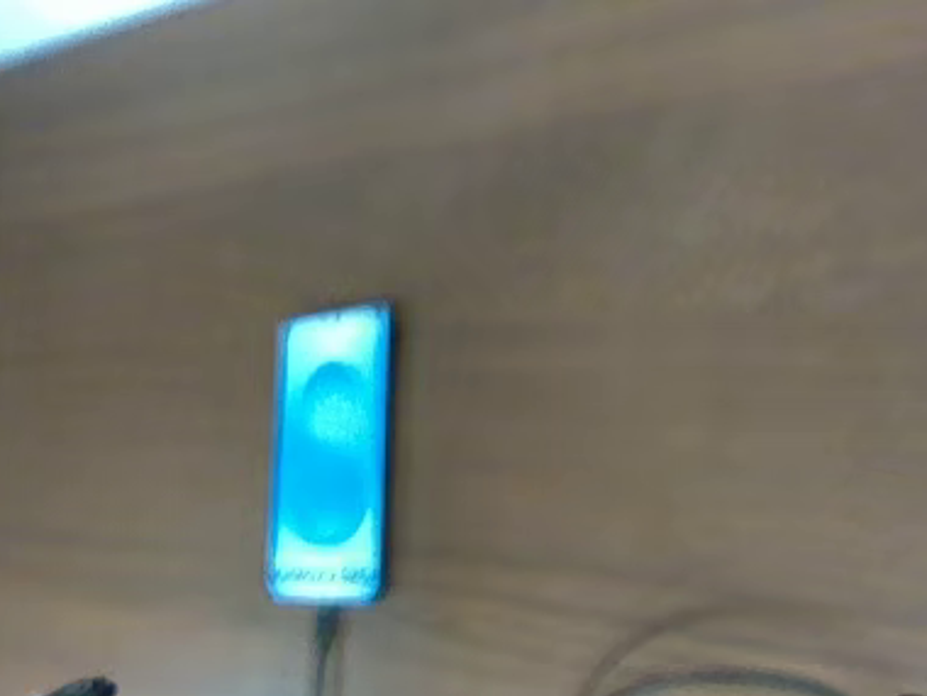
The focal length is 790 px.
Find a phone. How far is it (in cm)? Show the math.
Pixel: (335, 343)
Edge pixels: (323, 601), (335, 311)
Apparent size = √((335 - 323)² + (601 - 311)²) = 290 px
Physical size ≈ 15.7 cm
Distance from the camera = focal length × physical size / apparent size = 790 × 15.7 / 290 = 42.8 cm
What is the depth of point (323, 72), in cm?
48.5
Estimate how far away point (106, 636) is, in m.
0.494
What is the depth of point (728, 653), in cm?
33.2
